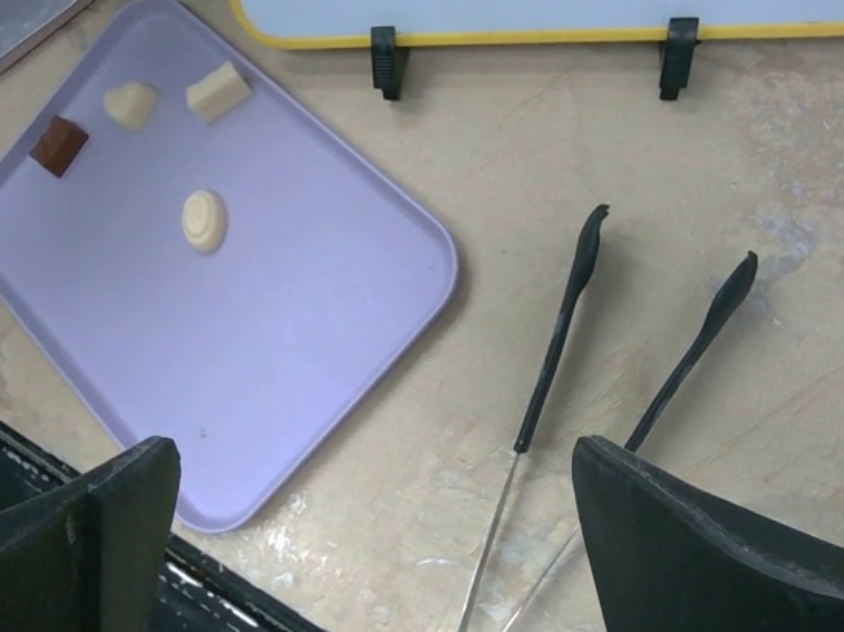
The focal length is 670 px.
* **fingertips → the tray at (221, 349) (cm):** 27
